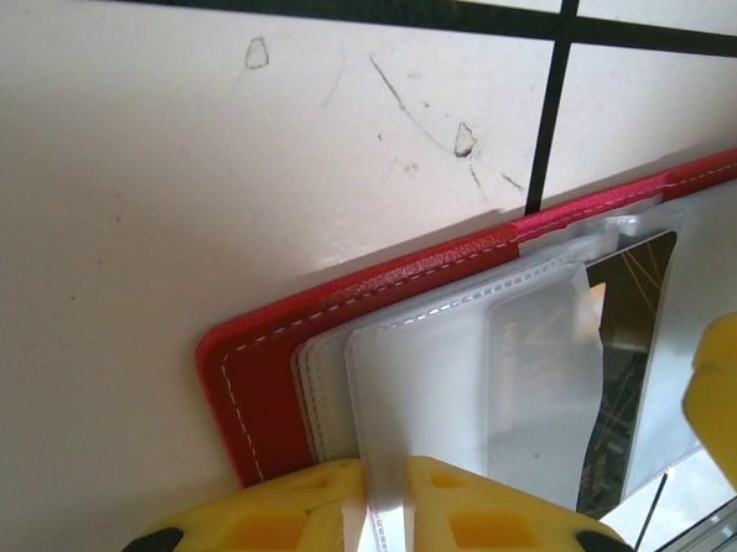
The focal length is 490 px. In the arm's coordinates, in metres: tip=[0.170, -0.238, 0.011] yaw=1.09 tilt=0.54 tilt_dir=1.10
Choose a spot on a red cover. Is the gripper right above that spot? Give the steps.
Red cover: at (244, 353)
Spot straight below the gripper: (377, 478)
Gap right in the picture ≈ -0.021 m
Gap up in the picture ≈ 0.034 m
Picture right, in the arm's axes = (cos(yaw), sin(yaw)) = (cos(1.09), sin(1.09)) = (0.462, 0.887)
Picture up, in the arm's axes = (-sin(yaw), cos(yaw)) = (-0.887, 0.462)
Move = gap right * picture right + gap up * picture up = -0.021 * (0.462, 0.887) + 0.034 * (-0.887, 0.462) = (-0.040, -0.003) m
New position = tip + move = (0.170, -0.238) + (-0.040, -0.003) = (0.130, -0.241) m
Distance to move = sqrt((-0.040)^2 + (-0.003)^2) = 0.040 m
Lined up (within 0.02 m)? 0.040 >= 0.02, so no
